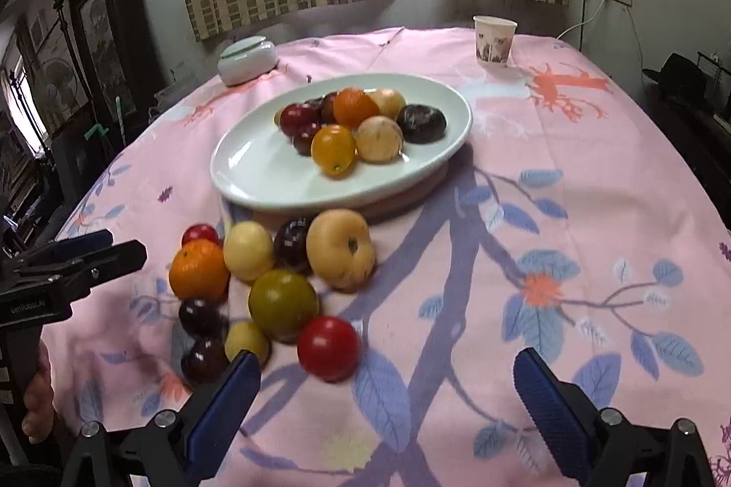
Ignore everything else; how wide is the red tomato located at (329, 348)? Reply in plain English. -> From the image, the width of the red tomato located at (329, 348) is estimated at 0.032 meters.
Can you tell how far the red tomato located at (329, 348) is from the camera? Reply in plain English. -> The depth of the red tomato located at (329, 348) is 0.144 meters.
